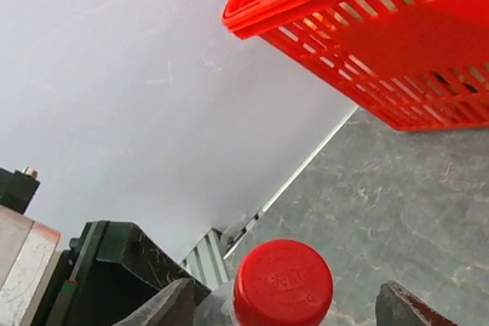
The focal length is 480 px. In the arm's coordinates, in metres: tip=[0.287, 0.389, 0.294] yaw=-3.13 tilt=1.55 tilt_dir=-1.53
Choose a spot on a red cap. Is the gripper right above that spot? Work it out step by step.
Red cap: at (283, 287)
Going straight down, the gripper lands at: (284, 291)
Offset right in the picture ~ 0.002 m
Offset up in the picture ~ 0.000 m
Picture right, in the arm's axes = (cos(yaw), sin(yaw)) = (cos(-3.13), sin(-3.13)) = (-1.000, -0.012)
Picture up, in the arm's axes = (-sin(yaw), cos(yaw)) = (0.012, -1.000)
Move = offset right * picture right + offset up * picture up = 0.002 * (-1.000, -0.012) + 0.000 * (0.012, -1.000) = (-0.002, 0.000) m
New position = tip + move = (0.287, 0.389) + (-0.002, 0.000) = (0.285, 0.389) m
Length of the move = sqrt((-0.002)**2 + 0.000**2) = 0.002 m
Lined up (within 0.02 m)? 0.002 < 0.02, so yes
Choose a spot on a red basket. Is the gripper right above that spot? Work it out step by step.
Red basket: at (439, 34)
Going straight down, the gripper lands at: (284, 291)
Offset right in the picture ~ 0.046 m
Offset up in the picture ~ 0.249 m
Picture right, in the arm's axes = (cos(yaw), sin(yaw)) = (cos(-3.13), sin(-3.13)) = (-1.000, -0.012)
Picture up, in the arm's axes = (-sin(yaw), cos(yaw)) = (0.012, -1.000)
Move = offset right * picture right + offset up * picture up = 0.046 * (-1.000, -0.012) + 0.249 * (0.012, -1.000) = (-0.043, -0.250) m
New position = tip + move = (0.287, 0.389) + (-0.043, -0.250) = (0.244, 0.139) m
Length of the move = sqrt((-0.043)**2 + (-0.250)**2) = 0.254 m
Lined up (within 0.02 m)? 0.254 >= 0.02, so no
